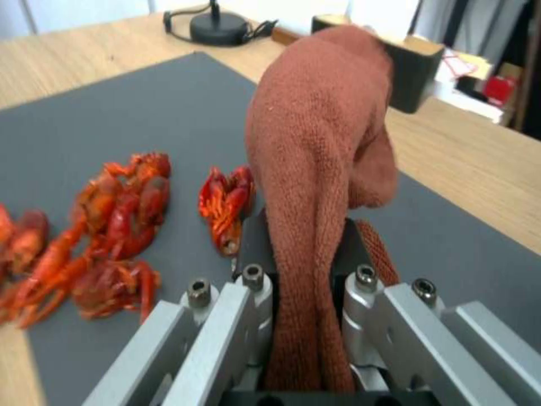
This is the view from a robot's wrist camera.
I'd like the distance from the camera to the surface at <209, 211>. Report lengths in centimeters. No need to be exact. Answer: 26
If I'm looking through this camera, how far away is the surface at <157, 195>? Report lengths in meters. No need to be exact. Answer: 0.28
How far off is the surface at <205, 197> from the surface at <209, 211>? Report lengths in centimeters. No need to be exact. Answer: 2
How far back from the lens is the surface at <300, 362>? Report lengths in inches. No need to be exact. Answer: 4
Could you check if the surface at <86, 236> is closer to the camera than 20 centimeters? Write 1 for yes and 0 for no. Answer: 0
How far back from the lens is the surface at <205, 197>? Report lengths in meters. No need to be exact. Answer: 0.28
